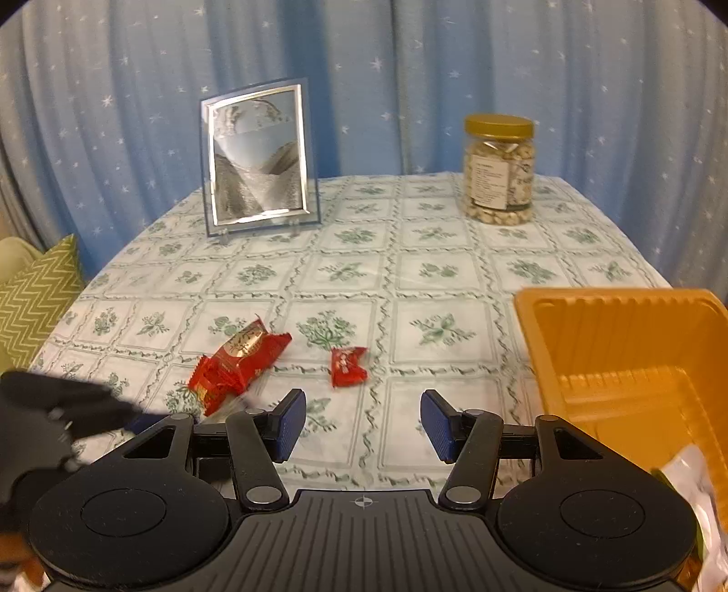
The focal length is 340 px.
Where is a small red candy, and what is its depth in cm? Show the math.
Pixel: (347, 373)
Edges: (348, 347), (349, 386)
Size in pixels = sqrt((349 - 348)**2 + (386 - 347)**2) = 39 px
True size ~ 2.8 cm
Depth = focal length * true size / size in pixels = 340 * 2.8 / 39 = 24.4 cm
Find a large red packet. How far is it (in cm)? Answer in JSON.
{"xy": [251, 350], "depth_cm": 25.4}
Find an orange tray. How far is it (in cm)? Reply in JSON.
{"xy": [633, 366], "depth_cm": 20.8}
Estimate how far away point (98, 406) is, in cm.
15.1
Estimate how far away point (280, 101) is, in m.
0.39
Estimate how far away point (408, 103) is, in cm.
55.0
